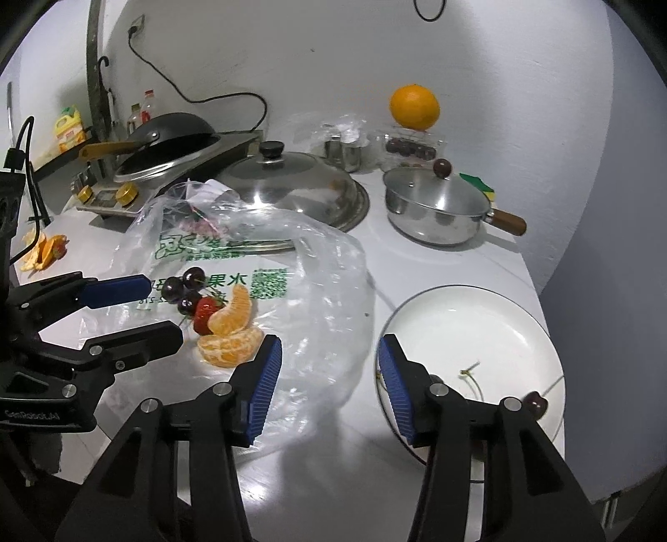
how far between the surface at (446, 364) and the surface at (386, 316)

~0.079 m

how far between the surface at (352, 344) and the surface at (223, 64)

~0.800 m

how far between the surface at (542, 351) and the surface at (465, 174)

~0.489 m

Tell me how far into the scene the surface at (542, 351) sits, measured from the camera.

~0.177 m

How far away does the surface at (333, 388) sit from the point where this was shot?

~0.176 m

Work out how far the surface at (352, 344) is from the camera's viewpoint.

~0.184 m

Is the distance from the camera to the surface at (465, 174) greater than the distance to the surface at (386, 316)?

Yep

